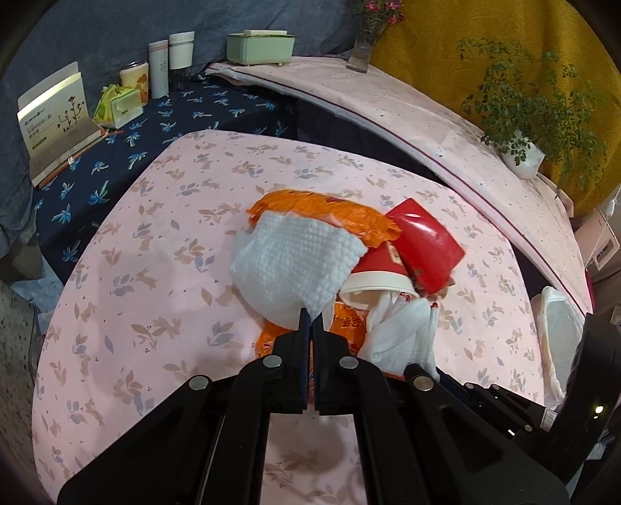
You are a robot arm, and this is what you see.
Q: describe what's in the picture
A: A black gripper reaches over a round table with a pink leaf-patterned cloth, toward a pile of orange and red wrappers, white tissues and a paper cup, with a potted plant and some containers on covered surfaces behind.
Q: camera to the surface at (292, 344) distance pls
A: 9.6cm
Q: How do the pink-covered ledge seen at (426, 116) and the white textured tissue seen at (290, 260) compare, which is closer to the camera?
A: the white textured tissue
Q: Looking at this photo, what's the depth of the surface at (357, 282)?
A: 19.9cm
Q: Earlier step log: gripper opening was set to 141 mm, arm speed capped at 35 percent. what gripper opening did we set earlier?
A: The gripper opening was set to 141 mm.
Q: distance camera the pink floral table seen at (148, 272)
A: 20.5cm
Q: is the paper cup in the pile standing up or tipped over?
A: The paper cup is tipped over on its side.
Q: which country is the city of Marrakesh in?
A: Morocco
